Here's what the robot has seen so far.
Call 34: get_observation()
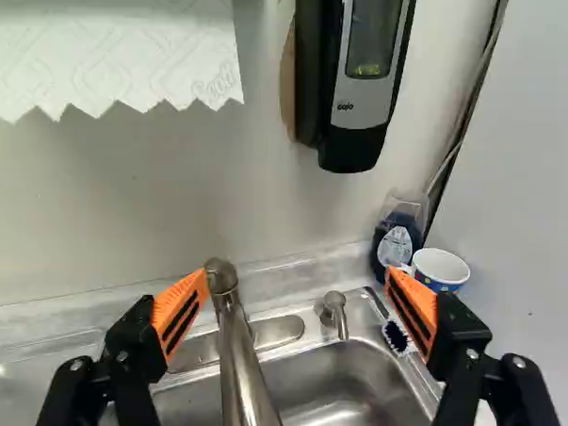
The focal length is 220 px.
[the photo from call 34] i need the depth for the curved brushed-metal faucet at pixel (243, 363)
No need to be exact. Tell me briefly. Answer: About 0.20 m.
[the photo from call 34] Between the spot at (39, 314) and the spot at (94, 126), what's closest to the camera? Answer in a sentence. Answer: Pretty sure it's the spot at (94, 126).
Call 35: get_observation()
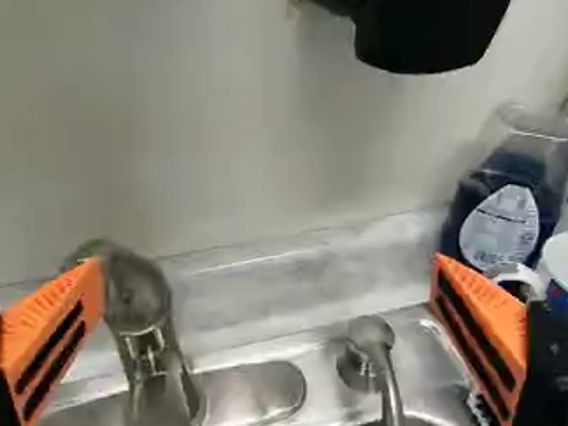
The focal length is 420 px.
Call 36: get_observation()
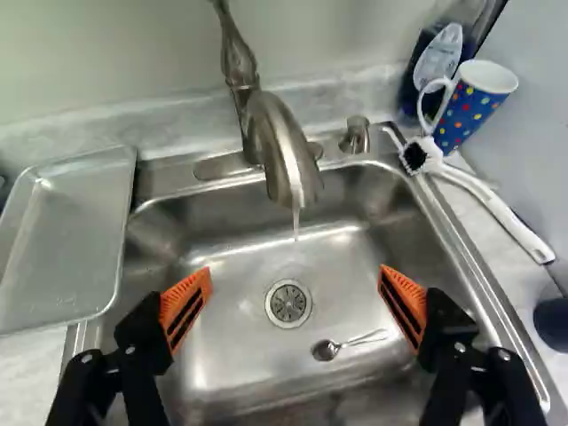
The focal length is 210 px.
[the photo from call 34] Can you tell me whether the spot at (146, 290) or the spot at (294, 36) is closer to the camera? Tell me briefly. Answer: Going with the spot at (294, 36).
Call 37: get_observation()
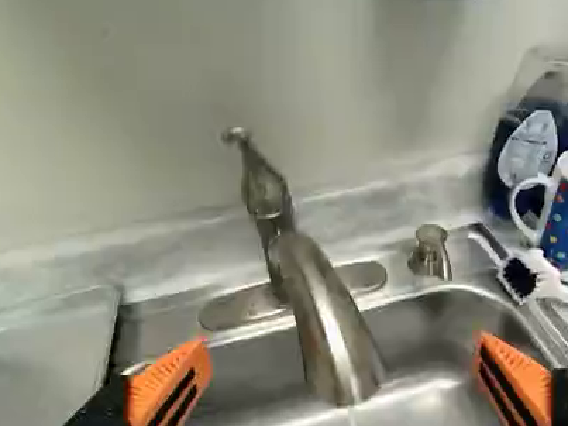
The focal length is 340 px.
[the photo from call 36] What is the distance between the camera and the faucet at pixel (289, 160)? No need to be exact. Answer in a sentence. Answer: It's 0.18 m away.
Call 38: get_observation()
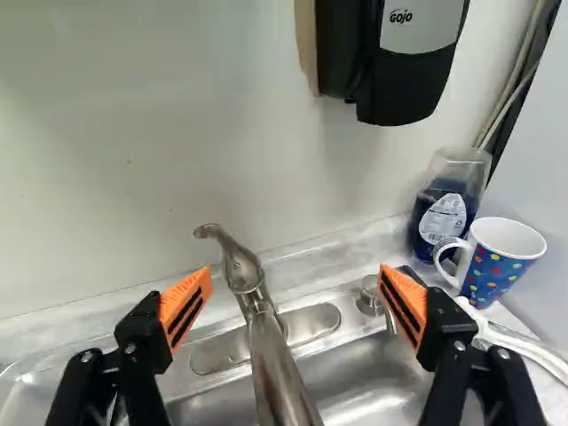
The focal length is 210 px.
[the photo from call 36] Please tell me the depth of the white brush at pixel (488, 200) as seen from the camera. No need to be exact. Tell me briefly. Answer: 0.36 m.
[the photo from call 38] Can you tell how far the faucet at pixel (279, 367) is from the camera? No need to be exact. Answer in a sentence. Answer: It's 0.15 m away.
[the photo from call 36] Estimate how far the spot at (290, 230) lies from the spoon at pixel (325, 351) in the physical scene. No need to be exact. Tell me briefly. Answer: Best guess: 0.28 m.
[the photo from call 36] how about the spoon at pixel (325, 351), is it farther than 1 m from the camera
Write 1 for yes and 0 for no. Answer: 0
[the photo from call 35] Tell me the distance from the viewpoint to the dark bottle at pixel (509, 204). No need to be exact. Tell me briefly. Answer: Close to 0.39 m.
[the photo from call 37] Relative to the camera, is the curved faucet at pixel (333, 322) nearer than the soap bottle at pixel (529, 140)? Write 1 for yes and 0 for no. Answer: 1
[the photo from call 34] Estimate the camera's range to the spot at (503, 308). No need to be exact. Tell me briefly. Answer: Maybe 0.32 m.
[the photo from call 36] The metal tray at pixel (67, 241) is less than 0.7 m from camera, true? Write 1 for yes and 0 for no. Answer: 1
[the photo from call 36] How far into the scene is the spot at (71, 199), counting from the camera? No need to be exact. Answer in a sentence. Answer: It's about 0.39 m away.
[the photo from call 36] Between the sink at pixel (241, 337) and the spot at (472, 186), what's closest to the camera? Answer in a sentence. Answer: The spot at (472, 186) is closer.
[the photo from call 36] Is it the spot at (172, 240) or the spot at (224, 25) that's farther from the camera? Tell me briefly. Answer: Looks like the spot at (172, 240).
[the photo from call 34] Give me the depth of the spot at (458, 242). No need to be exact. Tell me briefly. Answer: Maybe 0.40 m.
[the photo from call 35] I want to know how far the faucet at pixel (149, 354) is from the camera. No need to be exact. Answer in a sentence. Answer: Its depth is about 0.31 m.
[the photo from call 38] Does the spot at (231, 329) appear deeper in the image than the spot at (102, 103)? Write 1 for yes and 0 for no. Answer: 1
